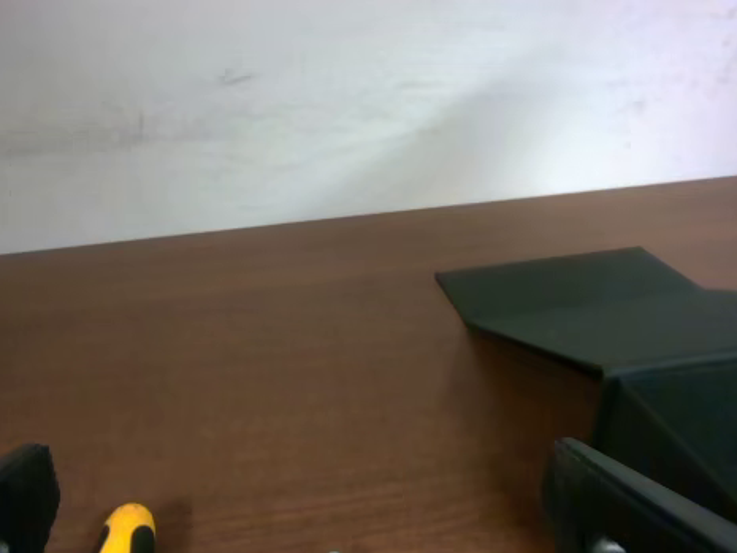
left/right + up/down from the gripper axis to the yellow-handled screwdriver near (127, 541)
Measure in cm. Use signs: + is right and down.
-8.1, 14.0
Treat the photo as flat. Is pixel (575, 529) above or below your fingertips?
below
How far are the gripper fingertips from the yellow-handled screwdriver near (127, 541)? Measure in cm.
18.6
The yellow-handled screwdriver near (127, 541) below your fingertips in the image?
yes
